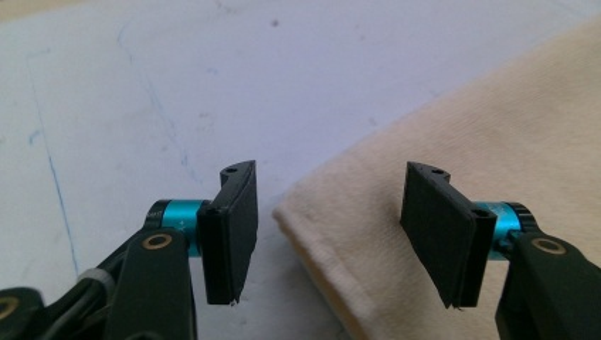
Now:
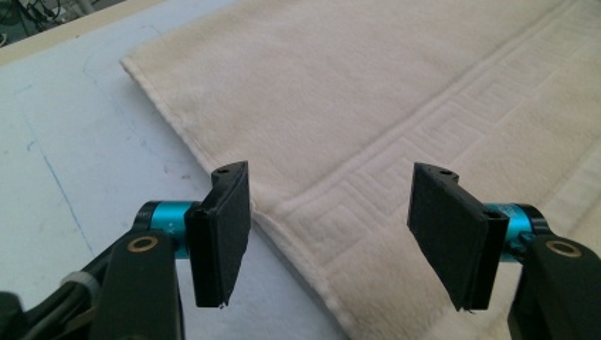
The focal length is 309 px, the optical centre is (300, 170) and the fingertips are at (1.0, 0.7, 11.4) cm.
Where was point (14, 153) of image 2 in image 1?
[13, 145]
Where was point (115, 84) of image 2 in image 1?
[155, 65]
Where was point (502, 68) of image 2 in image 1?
out of view
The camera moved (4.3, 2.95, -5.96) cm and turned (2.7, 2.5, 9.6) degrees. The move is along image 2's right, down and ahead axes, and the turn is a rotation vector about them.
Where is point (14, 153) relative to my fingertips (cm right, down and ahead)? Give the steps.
Match in image 1: (13, 145)
Lens distortion: small
Without the rotation = (13, 145) rotated by (-2.7, -2.5, -9.6) degrees = (-12, 210)
Parallax in y = 210 - 153 = 57 px
Pixels from centre = 210 - 170 = 40 px
Depth = (focal length * move down - pixels from centre * move ahead) / parallax = (309 * 2.95 - 40 * (-5.96)) / 57 = (911.55 - (-238.4)) / 57 = 1149.95 / 57 = 20.2 cm
Right of the camera: about -18.9 cm
Down from the camera: about -1.1 cm
From the fingertips = (right, down, depth) - fingertips = (-18.9, -1.1, 20.2) - (1.0, 0.7, 11.4) = (-19.9, -1.8, 8.8) cm
Would closing now pinch that exact spot? no
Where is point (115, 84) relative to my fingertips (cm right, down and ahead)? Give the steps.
Match in image 1: (155, 65)
Lens distortion: small
Without the rotation = (155, 65) rotated by (-2.7, -2.5, -9.6) degrees = (126, 106)
Parallax in y = 106 - 84 = 22 px
Pixels from centre = 106 - 170 = -64 px
Depth = (focal length * move down - pixels from centre * move ahead) / parallax = (309 * 2.95 - (-64) * (-5.96)) / 22 = (911.55 - 381.44) / 22 = 530.11 / 22 = 24.1 cm
Right of the camera: about -14.6 cm
Down from the camera: about -6.8 cm
From the fingertips = (right, down, depth) - fingertips = (-14.6, -6.8, 24.1) - (1.0, 0.7, 11.4) = (-15.6, -7.5, 12.7) cm
Would closing now pinch that exact spot? no
